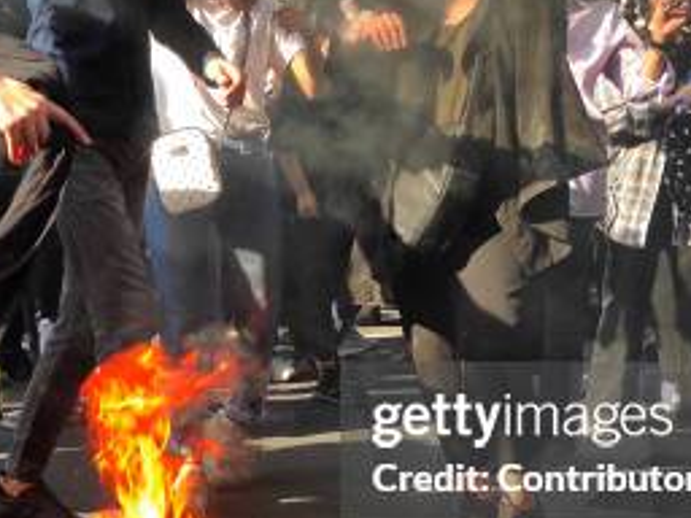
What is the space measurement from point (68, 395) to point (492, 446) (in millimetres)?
1361

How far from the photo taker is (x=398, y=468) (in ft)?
18.0

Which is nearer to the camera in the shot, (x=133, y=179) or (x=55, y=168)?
(x=55, y=168)

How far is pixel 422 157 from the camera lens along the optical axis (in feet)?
14.6

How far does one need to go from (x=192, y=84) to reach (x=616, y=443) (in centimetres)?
238

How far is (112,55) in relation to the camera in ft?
14.1

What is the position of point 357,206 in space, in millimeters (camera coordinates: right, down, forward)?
(41, -193, 5116)

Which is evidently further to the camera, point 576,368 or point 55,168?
point 576,368

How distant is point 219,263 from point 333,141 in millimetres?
687

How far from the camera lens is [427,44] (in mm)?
4571

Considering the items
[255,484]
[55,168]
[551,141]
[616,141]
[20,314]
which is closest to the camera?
[55,168]

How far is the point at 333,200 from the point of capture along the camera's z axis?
22.3 ft

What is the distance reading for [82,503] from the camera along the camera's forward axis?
5.03 metres

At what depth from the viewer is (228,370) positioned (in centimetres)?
601

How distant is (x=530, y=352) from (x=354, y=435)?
215 centimetres

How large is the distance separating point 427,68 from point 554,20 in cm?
44

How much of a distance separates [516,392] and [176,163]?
71.7 inches

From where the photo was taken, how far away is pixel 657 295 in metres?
6.68

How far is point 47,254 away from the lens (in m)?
6.53

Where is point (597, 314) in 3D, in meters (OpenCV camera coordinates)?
(1.21, 0.27, 6.92)

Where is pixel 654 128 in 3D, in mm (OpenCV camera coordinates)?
(1359, -582, 6334)

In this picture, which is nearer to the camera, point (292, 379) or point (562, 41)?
point (562, 41)

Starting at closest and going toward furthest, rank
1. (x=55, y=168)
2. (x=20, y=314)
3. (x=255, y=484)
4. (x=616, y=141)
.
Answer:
(x=55, y=168) → (x=255, y=484) → (x=616, y=141) → (x=20, y=314)
